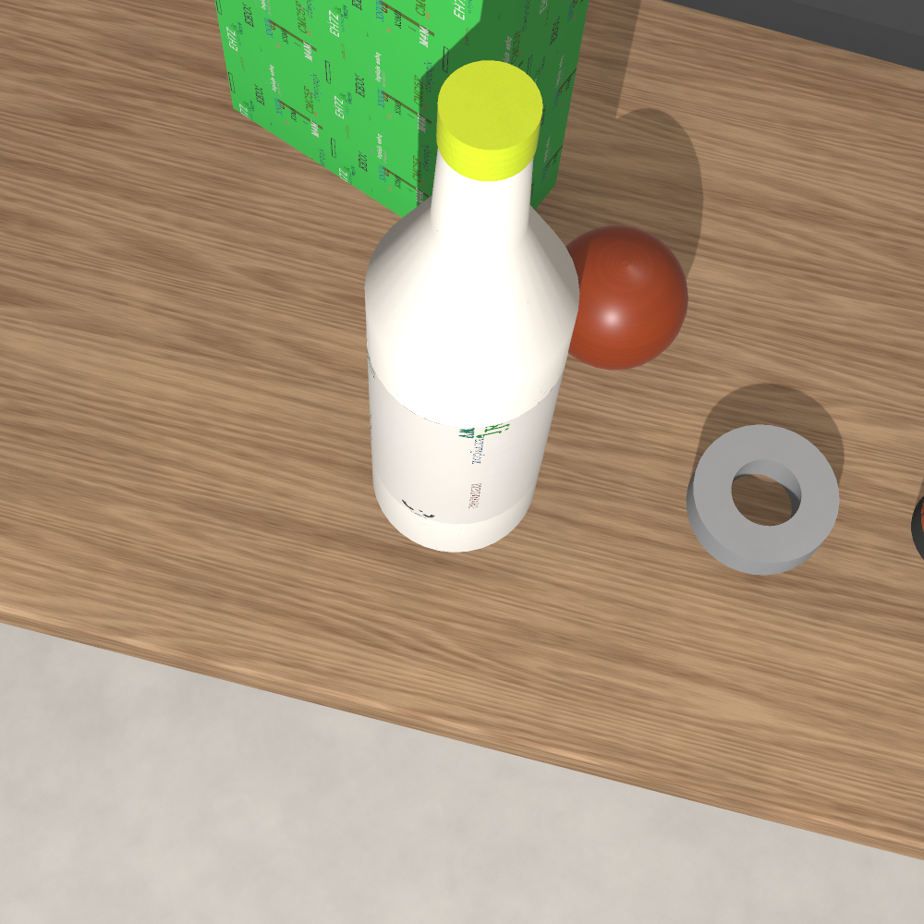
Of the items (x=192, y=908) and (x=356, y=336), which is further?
(x=192, y=908)

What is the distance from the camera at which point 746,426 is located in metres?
0.722

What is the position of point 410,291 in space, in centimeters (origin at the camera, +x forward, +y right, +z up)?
(52.4, -1.7, 5.7)

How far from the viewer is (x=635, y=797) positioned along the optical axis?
1.366m

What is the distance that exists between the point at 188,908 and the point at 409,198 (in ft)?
2.570

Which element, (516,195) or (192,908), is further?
(192,908)

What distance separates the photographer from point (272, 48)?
0.716 metres

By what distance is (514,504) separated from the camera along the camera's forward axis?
2.234 ft

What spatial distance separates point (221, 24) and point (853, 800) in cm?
45.1

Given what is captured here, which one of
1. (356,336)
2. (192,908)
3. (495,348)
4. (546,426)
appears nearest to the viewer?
(495,348)

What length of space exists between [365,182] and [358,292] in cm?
5.5

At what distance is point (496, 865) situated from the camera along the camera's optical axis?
134.1 cm

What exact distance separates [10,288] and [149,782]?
0.702 metres

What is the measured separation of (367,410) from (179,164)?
0.533 ft

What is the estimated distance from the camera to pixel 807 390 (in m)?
0.750

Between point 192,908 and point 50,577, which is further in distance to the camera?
point 192,908

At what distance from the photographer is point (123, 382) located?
738mm

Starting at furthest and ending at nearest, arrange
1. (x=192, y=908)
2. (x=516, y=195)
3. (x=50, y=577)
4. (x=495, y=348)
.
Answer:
(x=192, y=908), (x=50, y=577), (x=495, y=348), (x=516, y=195)

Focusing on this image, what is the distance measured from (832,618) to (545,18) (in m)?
0.295

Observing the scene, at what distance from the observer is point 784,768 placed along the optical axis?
0.685 m

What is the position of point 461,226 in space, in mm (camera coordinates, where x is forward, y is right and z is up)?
(485, 0, 73)

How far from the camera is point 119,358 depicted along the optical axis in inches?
29.23

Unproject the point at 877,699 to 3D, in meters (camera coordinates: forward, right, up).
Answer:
(0.698, 0.184, -0.105)
